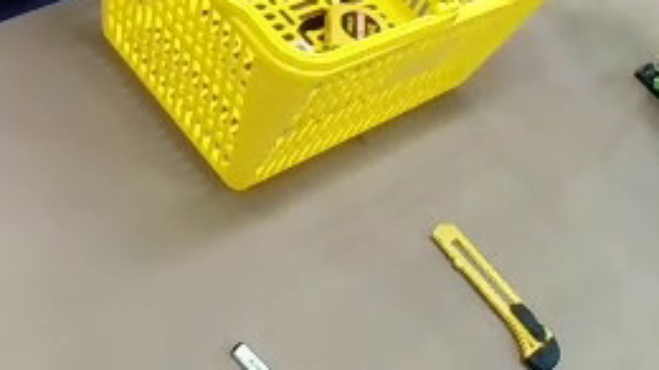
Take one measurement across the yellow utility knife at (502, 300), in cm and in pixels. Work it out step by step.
Physical span ≈ 14.5 cm
Endpoints: (446, 223), (552, 368)
Span in pixels = √((552 - 446)² + (368 - 223)²) = 180 px
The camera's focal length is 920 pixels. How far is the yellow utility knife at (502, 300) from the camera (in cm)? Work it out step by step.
Distance from the camera = focal length × physical span / span in pixels = 920 × 14.5 / 180 = 74.1 cm
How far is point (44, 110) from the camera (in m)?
0.653
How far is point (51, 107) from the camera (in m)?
0.656
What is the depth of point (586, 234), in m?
0.813
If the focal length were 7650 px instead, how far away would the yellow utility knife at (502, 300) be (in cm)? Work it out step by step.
Distance from the camera = focal length × physical span / span in pixels = 7650 × 14.5 / 180 = 616.2 cm
